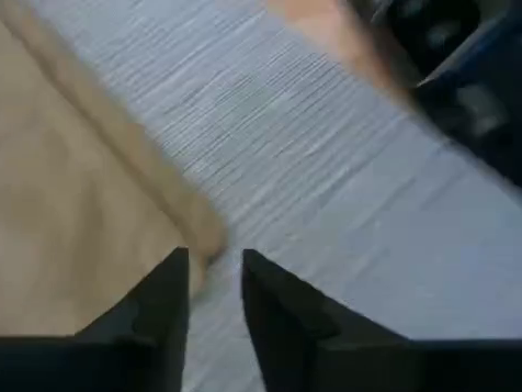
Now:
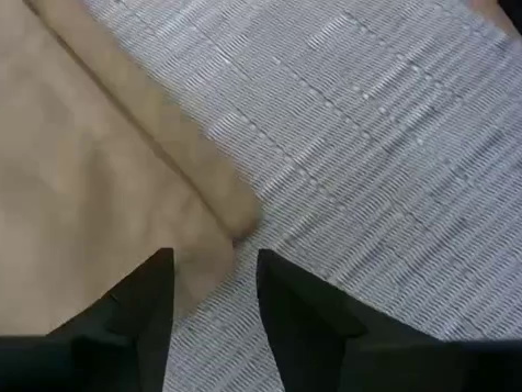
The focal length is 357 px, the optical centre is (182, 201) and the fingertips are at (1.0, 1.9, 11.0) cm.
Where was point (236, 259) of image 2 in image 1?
[207, 278]
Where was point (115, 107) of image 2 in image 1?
[111, 151]
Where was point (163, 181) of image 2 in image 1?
[149, 213]
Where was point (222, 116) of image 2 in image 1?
[195, 163]
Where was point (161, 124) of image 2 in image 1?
[149, 166]
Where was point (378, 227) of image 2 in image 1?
[321, 253]
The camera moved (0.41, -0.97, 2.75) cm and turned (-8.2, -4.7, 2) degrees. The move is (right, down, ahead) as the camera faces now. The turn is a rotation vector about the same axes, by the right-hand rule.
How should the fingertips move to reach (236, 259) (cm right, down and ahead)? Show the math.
In image 1: (207, 278)
Lens distortion: small
Corrected for the turn = (207, 278) rotated by (8.2, 4.7, -2) degrees = (238, 225)
Disparity in y = 225 − 259 = -34 px
Pixels from centre = 225 − 201 = 24 px
Depth = (focal length × move down − pixels from centre × move ahead) / disparity = (357 × (-0.97) − 24 × 2.75) / (-34) = (-346.29 − 66) / (-34) = -412.29 / (-34) = 12.1 cm
Right of the camera = (x − centre x) × depth / focal length = (236 − 182) × 12.1 / 357 = 1.8 cm
Down from the camera = (y − centre y) × depth / focal length = (259 − 201) × 12.1 / 357 = 2.0 cm
Offset = (right, down, depth) − fingertips = (1.8, 2.0, 12.1) − (1.0, 1.9, 11.0) = (0.8, 0.1, 1.1) cm
Between the fingers? maybe
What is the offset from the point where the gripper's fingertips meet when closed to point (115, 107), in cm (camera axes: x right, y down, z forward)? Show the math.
In image 1: (111, 151)
Lens distortion: small
Corrected for the turn = (111, 151) rotated by (8.2, 4.7, -2) degrees = (137, 101)
Disparity in x = 137 − 115 = 22 px
Pixels from centre = 137 − 182 = -45 px
Depth = (focal length × move right − pixels from centre × move ahead) / disparity = (357 × 0.41 − (-45) × 2.75) / 22 = (146.37 − (-123.75)) / 22 = 270.12 / 22 = 12.3 cm
Right of the camera = (x − centre x) × depth / focal length = (115 − 182) × 12.3 / 357 = -2.3 cm
Down from the camera = (y − centre y) × depth / focal length = (107 − 201) × 12.3 / 357 = -3.2 cm
Offset = (right, down, depth) − fingertips = (-2.3, -3.2, 12.3) − (1.0, 1.9, 11.0) = (-3.3, -5.1, 1.3) cm
Between the fingers? no
